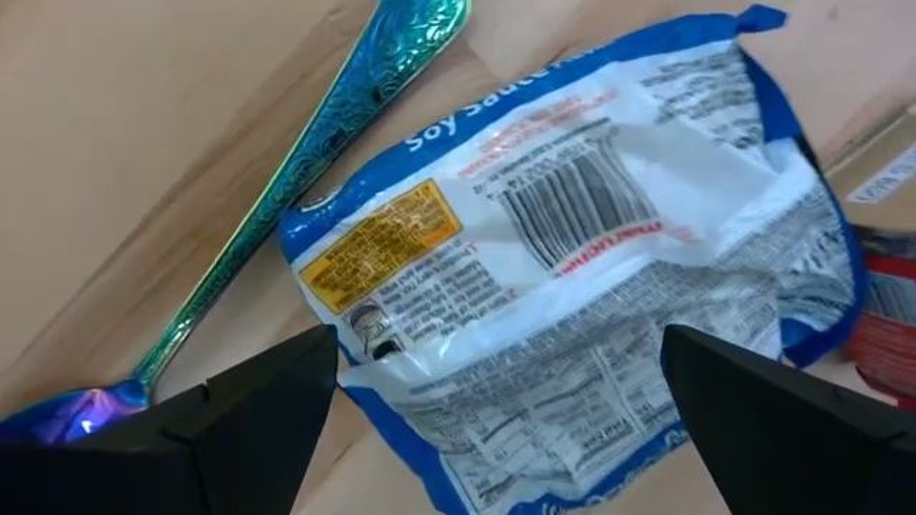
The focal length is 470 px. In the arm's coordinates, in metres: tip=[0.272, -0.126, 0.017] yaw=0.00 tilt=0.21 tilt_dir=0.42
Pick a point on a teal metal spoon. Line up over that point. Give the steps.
Teal metal spoon: at (329, 143)
Spot straight below the gripper: (504, 342)
Offset right in the image ≈ -0.039 m
Offset up in the image ≈ 0.045 m
Image right, in the arm's axes = (cos(yaw), sin(yaw)) = (cos(0.00), sin(0.00)) = (1.000, 0.000)
Image up, in the arm's axes = (-sin(yaw), cos(yaw)) = (0.000, 1.000)
Move = offset right × image right + offset up × image up = -0.039 × (1.000, 0.000) + 0.045 × (0.000, 1.000) = (-0.039, 0.045) m
New position = tip + move = (0.272, -0.126) + (-0.039, 0.045) = (0.233, -0.081) m
Length of the move = √((-0.039)² + 0.045²) = 0.060 m
Lined up before the move (within 0.02 m)? 0.060 ≥ 0.02, so no
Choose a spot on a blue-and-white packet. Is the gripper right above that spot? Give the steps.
Blue-and-white packet: at (574, 245)
Spot straight below the gripper: (504, 342)
Offset right in the image ≈ 0.014 m
Offset up in the image ≈ 0.023 m
Image right, in the arm's axes = (cos(yaw), sin(yaw)) = (cos(0.00), sin(0.00)) = (1.000, 0.000)
Image up, in the arm's axes = (-sin(yaw), cos(yaw)) = (0.000, 1.000)
Move = offset right × image right + offset up × image up = 0.014 × (1.000, 0.000) + 0.023 × (0.000, 1.000) = (0.014, 0.023) m
New position = tip + move = (0.272, -0.126) + (0.014, 0.023) = (0.286, -0.103) m
Length of the move = √(0.014² + 0.023²) = 0.027 m
Lined up (within 0.02 m)? 0.027 ≥ 0.02, so no
